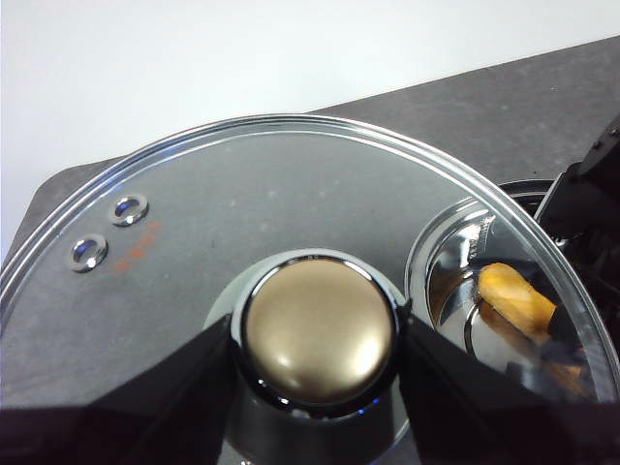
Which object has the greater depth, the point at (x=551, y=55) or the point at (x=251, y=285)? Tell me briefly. That would be the point at (x=551, y=55).
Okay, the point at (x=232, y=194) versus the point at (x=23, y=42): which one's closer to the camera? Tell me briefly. Closer: the point at (x=232, y=194)
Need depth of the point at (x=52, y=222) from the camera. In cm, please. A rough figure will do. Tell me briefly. Around 18 cm.
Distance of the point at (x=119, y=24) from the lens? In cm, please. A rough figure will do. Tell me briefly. The point at (x=119, y=24) sits about 69 cm away.
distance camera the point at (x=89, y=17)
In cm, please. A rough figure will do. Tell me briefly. I'd estimate 68 cm.
